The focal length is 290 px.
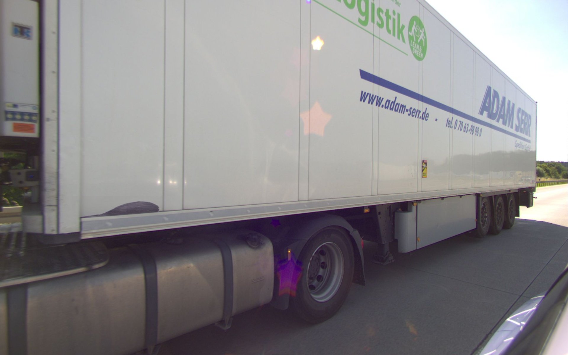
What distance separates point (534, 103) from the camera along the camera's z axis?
9.61 meters

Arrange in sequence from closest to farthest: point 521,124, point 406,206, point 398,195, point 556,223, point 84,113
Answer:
point 84,113
point 398,195
point 406,206
point 521,124
point 556,223

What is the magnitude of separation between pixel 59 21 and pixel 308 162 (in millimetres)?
2014

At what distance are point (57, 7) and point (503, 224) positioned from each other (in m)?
9.32

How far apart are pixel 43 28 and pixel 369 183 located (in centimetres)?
306

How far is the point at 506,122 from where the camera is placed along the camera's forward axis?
24.0 ft

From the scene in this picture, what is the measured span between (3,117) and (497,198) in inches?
356

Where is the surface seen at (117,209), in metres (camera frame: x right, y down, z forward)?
(-0.93, 0.19, 1.69)

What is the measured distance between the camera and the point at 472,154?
5706 millimetres

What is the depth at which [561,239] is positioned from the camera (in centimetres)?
682

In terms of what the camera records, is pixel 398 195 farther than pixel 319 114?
Yes

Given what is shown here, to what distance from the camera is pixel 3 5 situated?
142 cm

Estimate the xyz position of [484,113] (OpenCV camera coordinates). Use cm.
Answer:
(435, -124, 626)

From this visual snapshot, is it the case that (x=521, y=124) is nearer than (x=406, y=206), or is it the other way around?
(x=406, y=206)

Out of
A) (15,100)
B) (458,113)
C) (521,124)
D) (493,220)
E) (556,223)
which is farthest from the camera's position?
(556,223)

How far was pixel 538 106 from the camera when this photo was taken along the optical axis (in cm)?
1007

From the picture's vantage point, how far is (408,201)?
4.62 meters

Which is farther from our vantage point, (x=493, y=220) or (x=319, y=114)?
(x=493, y=220)

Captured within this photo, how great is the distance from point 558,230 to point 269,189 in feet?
31.6

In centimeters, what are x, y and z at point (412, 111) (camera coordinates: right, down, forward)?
(184, -83, 409)

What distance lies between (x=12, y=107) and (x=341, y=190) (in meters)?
2.62

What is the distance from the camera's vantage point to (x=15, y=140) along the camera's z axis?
4.77 feet

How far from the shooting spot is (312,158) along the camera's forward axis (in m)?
2.81
